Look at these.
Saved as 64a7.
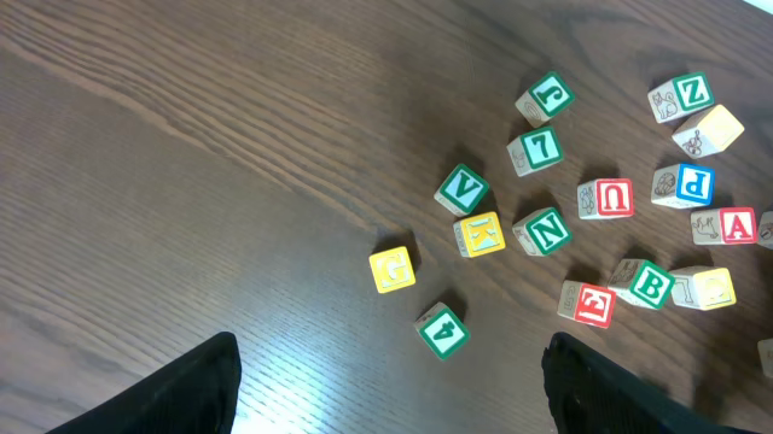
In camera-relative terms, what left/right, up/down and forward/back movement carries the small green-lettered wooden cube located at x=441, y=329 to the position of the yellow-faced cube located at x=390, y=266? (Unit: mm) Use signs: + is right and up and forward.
[-39, +48, +3]
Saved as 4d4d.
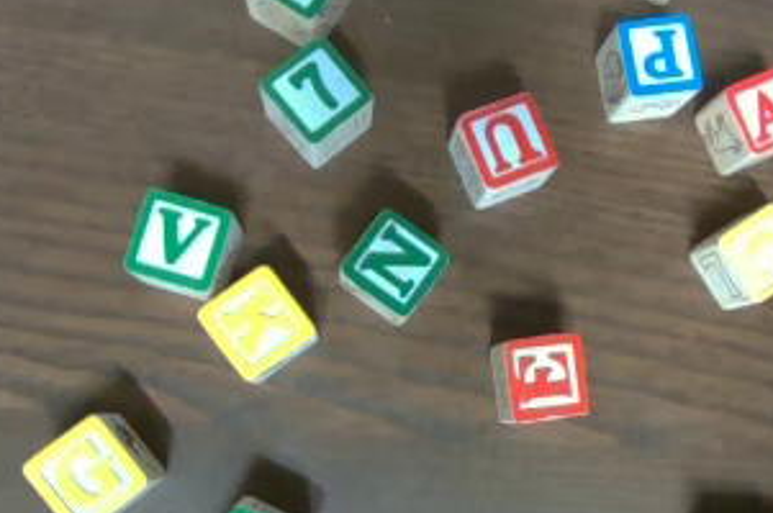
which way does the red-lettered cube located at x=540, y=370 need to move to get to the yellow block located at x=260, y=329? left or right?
left
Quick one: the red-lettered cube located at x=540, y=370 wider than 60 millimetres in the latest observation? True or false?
false
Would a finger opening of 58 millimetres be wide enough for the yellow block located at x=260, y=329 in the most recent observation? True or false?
true
